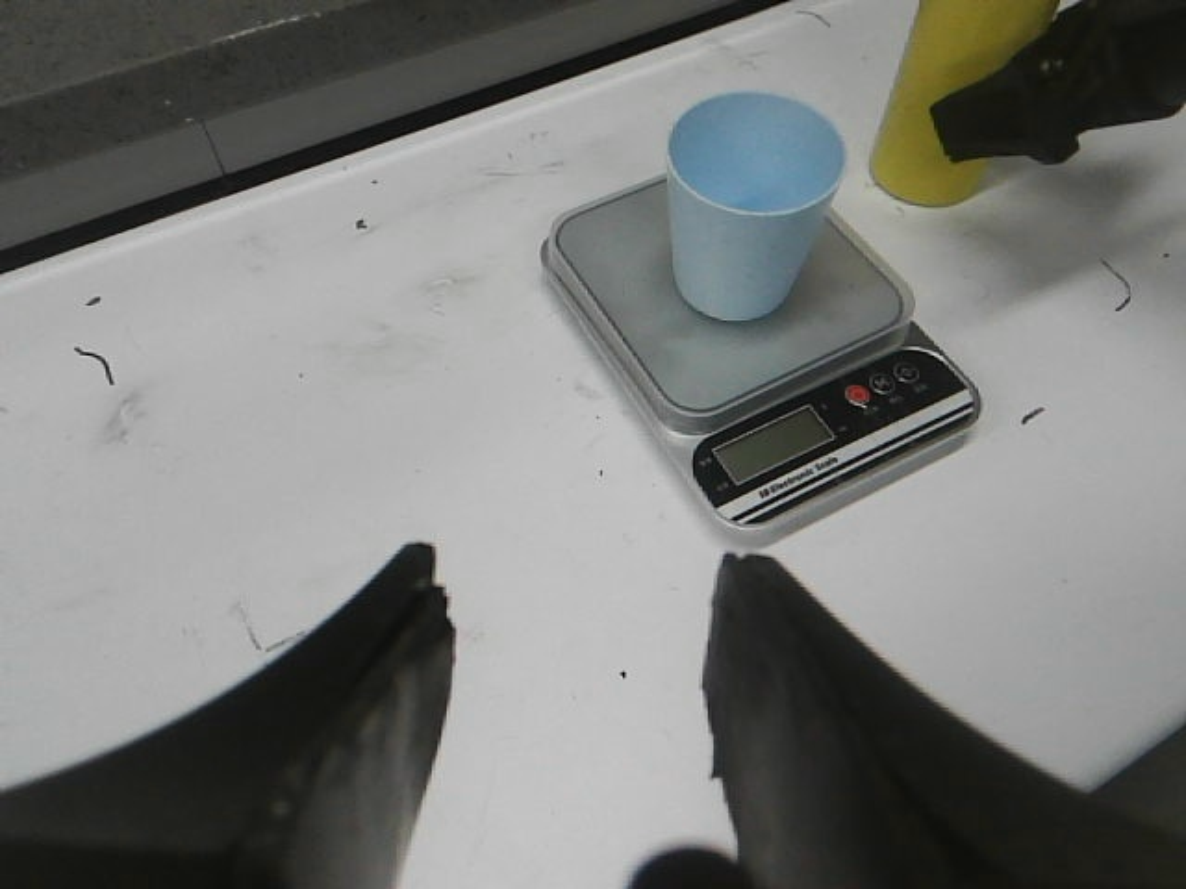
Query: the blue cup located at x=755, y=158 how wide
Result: 65 millimetres
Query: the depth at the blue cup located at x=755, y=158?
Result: 420 millimetres
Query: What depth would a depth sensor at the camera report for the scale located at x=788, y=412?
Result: 424 millimetres
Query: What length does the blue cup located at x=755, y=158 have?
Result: 99 millimetres
